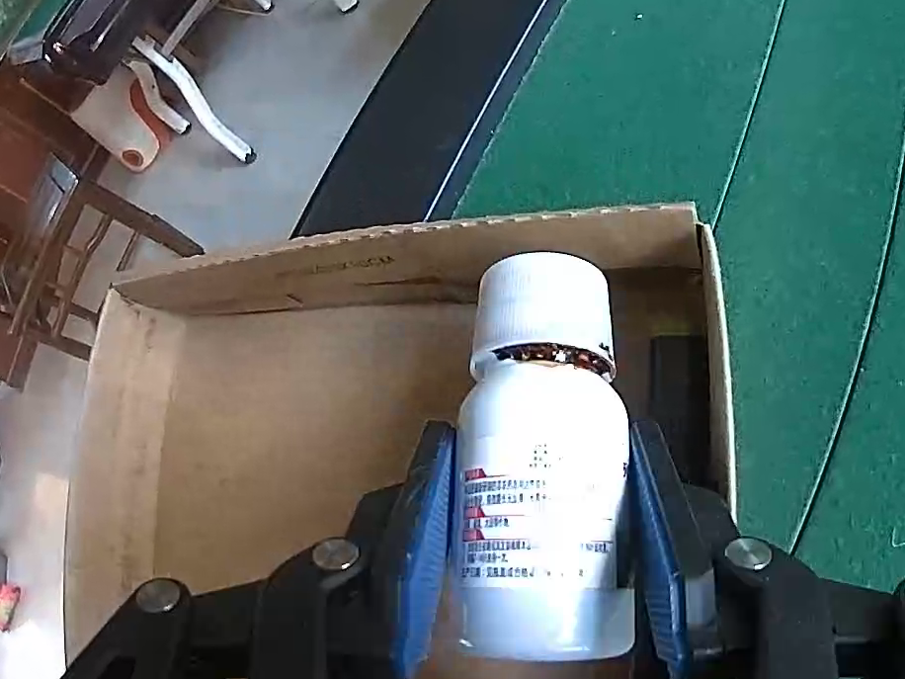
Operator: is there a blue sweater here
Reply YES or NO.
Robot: NO.
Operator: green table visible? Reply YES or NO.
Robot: YES.
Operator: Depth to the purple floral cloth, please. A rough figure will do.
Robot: Not visible.
